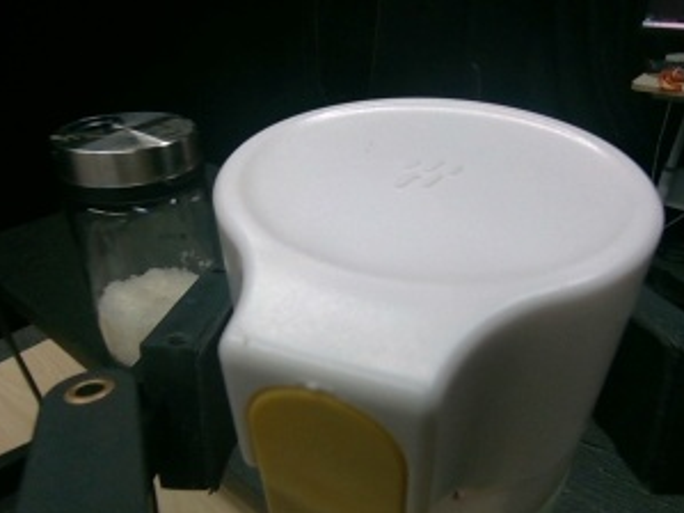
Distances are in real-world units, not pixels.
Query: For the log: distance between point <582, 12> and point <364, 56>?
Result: 0.96 m
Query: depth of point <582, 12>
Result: 1.91 m
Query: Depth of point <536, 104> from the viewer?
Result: 2.13 m
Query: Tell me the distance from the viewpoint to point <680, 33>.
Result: 1.80 m
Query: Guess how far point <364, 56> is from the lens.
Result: 1.65 m
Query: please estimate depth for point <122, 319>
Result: 0.20 m
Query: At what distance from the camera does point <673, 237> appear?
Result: 1.97 m
